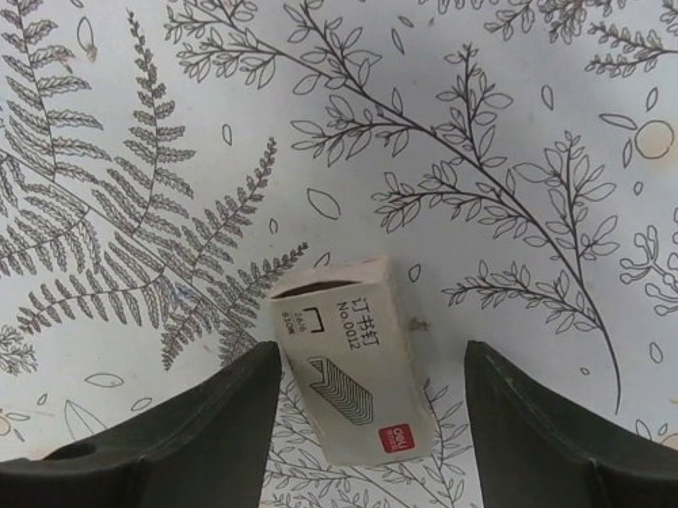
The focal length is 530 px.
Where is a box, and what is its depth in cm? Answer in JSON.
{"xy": [338, 319], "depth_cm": 13.0}
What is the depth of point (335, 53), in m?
0.12
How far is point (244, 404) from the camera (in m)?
0.11
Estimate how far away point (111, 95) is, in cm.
13.2
